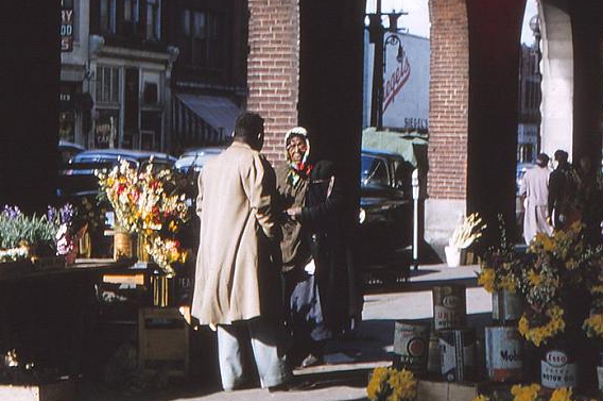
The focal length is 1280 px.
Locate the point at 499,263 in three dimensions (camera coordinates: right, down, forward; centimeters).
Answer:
(115, 36, 754)

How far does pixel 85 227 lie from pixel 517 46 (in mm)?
13122

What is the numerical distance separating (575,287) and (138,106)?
111 feet

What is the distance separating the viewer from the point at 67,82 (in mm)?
36213

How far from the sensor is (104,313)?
9800mm

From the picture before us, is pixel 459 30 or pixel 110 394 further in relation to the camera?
pixel 459 30

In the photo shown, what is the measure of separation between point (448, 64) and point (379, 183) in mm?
2199

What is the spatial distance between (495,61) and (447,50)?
1.38 m

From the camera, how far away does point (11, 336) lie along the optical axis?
892cm

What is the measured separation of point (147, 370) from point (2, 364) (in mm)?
1025

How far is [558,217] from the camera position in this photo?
18860mm

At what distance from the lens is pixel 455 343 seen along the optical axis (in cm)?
708

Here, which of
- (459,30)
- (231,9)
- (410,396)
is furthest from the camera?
(231,9)

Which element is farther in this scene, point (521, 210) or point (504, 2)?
point (521, 210)

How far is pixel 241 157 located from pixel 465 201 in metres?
11.2

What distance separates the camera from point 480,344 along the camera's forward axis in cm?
755

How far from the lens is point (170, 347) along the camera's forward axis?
30.4ft

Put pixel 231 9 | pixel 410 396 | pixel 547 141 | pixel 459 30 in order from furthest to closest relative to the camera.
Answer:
1. pixel 231 9
2. pixel 547 141
3. pixel 459 30
4. pixel 410 396

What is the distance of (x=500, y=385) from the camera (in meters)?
6.85

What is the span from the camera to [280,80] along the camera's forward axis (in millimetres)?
13863

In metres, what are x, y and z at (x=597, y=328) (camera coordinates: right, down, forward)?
(1.52, 0.66, 6.71)

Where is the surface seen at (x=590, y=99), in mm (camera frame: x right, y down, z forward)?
(6007, -2099, 26841)

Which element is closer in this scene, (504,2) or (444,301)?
(444,301)
